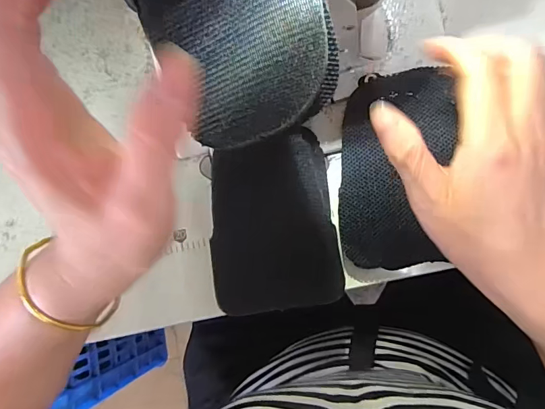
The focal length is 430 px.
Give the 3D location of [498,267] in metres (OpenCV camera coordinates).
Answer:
(0.121, 0.034, 0.224)

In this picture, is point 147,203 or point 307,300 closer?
point 147,203

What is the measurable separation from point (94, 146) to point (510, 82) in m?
0.200

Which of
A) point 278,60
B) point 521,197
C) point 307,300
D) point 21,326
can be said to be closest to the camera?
point 278,60

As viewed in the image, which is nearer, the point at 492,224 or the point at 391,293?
the point at 492,224

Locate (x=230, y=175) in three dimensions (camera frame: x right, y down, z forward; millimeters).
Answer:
(-32, -23, 337)

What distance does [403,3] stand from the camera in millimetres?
341

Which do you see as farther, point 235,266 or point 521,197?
point 235,266

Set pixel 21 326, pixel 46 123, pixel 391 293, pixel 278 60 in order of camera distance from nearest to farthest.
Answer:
1. pixel 46 123
2. pixel 278 60
3. pixel 21 326
4. pixel 391 293

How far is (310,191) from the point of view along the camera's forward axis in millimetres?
338

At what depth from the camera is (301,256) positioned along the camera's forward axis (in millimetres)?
337

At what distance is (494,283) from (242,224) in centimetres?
18.3

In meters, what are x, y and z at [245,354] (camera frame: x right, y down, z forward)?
(-0.030, 0.172, 0.494)

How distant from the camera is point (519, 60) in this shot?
218 mm

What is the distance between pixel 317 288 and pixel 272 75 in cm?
19.7

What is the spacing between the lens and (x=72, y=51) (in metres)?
0.417

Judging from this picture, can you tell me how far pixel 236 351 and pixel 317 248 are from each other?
0.720ft

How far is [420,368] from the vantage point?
1.285 ft

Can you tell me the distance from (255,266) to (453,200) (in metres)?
0.166

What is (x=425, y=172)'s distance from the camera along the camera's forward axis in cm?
22.2

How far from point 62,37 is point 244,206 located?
0.253 meters

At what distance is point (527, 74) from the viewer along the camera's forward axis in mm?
216

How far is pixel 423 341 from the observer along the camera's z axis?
0.424m
